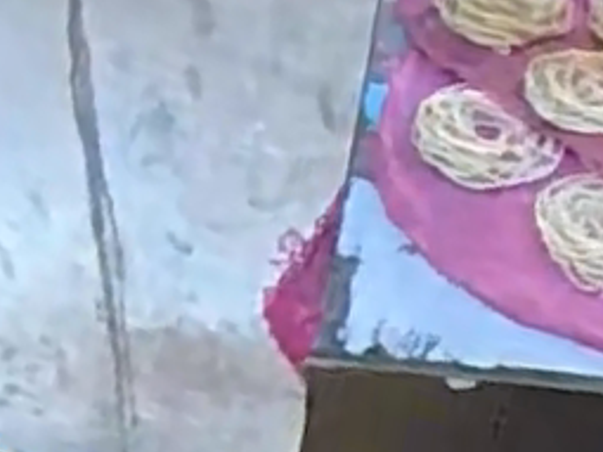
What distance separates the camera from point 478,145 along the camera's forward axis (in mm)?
649

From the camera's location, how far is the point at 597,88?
26.81 inches

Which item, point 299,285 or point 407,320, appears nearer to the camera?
point 407,320

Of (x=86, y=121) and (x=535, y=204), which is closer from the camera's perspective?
(x=535, y=204)

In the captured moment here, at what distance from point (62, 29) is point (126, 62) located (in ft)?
0.217

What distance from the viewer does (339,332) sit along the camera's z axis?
55.5 centimetres

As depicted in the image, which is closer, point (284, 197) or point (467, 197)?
point (467, 197)

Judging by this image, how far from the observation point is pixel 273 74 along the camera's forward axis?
4.215 feet

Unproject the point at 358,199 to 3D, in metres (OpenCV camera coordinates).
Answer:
(0.025, -0.012, 0.620)

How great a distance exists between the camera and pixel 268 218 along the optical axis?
1420 millimetres

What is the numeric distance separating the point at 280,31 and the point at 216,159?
0.188 meters

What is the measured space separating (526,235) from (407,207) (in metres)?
0.054

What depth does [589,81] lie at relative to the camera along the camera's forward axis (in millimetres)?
687

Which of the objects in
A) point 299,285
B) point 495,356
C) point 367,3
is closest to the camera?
point 495,356

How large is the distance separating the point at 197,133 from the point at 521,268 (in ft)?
2.638

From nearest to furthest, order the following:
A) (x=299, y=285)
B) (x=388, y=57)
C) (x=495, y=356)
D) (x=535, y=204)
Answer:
1. (x=495, y=356)
2. (x=535, y=204)
3. (x=388, y=57)
4. (x=299, y=285)

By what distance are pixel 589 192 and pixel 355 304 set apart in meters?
0.130

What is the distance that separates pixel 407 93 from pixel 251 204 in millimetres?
742

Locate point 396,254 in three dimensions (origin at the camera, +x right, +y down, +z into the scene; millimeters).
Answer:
(41, 12, 596)

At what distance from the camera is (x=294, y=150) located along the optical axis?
1.357 metres

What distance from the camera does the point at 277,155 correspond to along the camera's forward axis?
1.361 m

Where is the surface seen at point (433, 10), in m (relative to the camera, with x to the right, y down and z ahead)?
(0.071, -0.116, 0.739)

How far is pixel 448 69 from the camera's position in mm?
696
